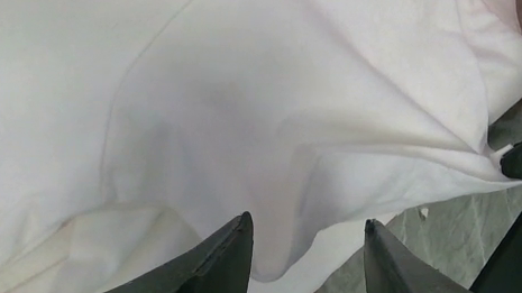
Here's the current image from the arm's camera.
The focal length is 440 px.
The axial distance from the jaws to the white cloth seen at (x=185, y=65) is 0.076 m.
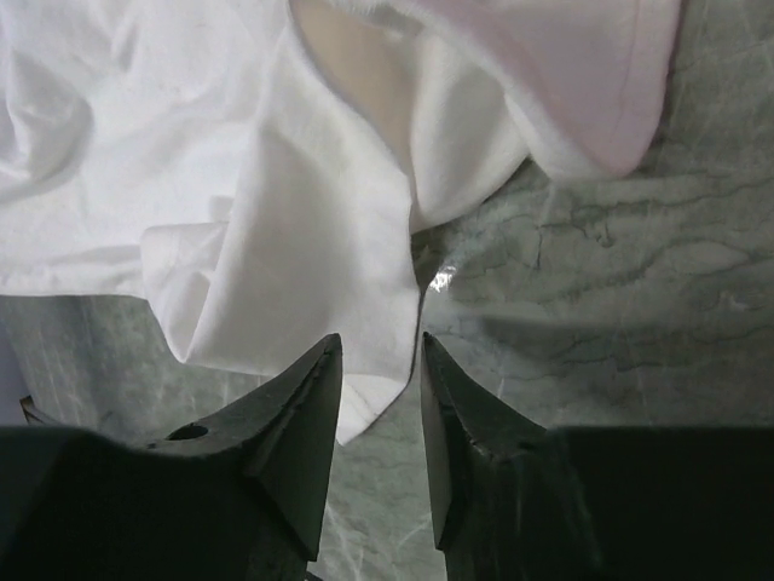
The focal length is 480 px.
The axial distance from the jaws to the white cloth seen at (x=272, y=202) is 0.036 m.
